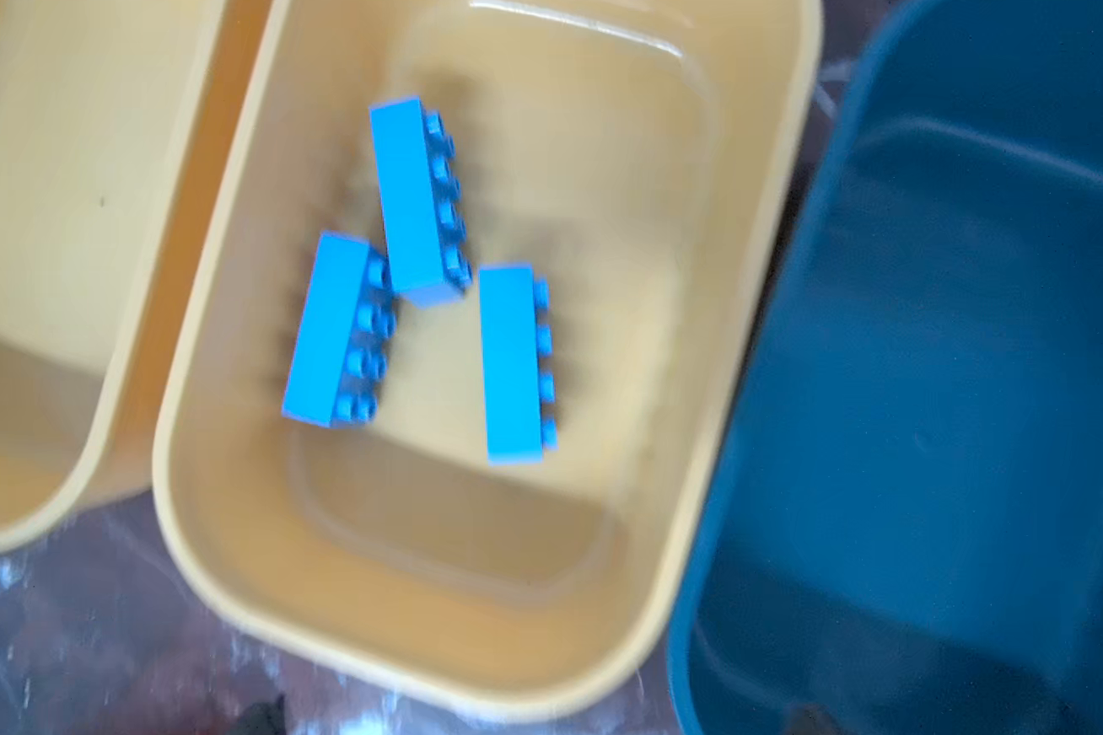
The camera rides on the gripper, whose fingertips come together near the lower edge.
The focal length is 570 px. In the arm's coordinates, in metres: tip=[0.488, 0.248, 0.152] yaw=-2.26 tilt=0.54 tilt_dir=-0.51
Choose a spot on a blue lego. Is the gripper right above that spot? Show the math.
Blue lego: pixel (347, 323)
Spot straight below the gripper: (555, 563)
Gap right in the picture ≈ -0.071 m
Gap up in the picture ≈ 0.084 m
Picture right, in the arm's axes = (cos(yaw), sin(yaw)) = (cos(-2.26), sin(-2.26)) = (-0.636, -0.772)
Picture up, in the arm's axes = (-sin(yaw), cos(yaw)) = (0.772, -0.636)
Move = gap right * picture right + gap up * picture up = -0.071 * (-0.636, -0.772) + 0.084 * (0.772, -0.636) = (0.110, 0.001) m
New position = tip + move = (0.488, 0.248) + (0.110, 0.001) = (0.598, 0.249) m
Distance to move = sqrt(0.110^2 + 0.001^2) = 0.110 m
Lined up (within 0.02 m)? 0.110 >= 0.02, so no
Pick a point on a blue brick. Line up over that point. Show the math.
Blue brick: pixel (516, 340)
Spot straight below the gripper: (555, 563)
Gap right in the picture ≈ -0.011 m
Gap up in the picture ≈ 0.076 m
Picture right, in the arm's axes = (cos(yaw), sin(yaw)) = (cos(-2.26), sin(-2.26)) = (-0.636, -0.772)
Picture up, in the arm's axes = (-sin(yaw), cos(yaw)) = (0.772, -0.636)
Move = gap right * picture right + gap up * picture up = -0.011 * (-0.636, -0.772) + 0.076 * (0.772, -0.636) = (0.066, -0.040) m
New position = tip + move = (0.488, 0.248) + (0.066, -0.040) = (0.554, 0.208) m
Distance to move = sqrt(0.066^2 + (-0.040)^2) = 0.077 m
Lined up before moving (within 0.02 m)? 0.077 >= 0.02, so no
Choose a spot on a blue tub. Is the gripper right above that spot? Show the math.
Blue tub: pixel (1028, 544)
Spot straight below the gripper: (555, 563)
Gap right in the picture ≈ 0.173 m
Gap up in the picture ≈ 0.008 m
Picture right, in the arm's axes = (cos(yaw), sin(yaw)) = (cos(-2.26), sin(-2.26)) = (-0.636, -0.772)
Picture up, in the arm's axes = (-sin(yaw), cos(yaw)) = (0.772, -0.636)
Move = gap right * picture right + gap up * picture up = 0.173 * (-0.636, -0.772) + 0.008 * (0.772, -0.636) = (-0.104, -0.139) m
New position = tip + move = (0.488, 0.248) + (-0.104, -0.139) = (0.384, 0.109) m
Distance to move = sqrt((-0.104)^2 + (-0.139)^2) = 0.174 m
Lined up (within 0.02 m)? 0.174 >= 0.02, so no
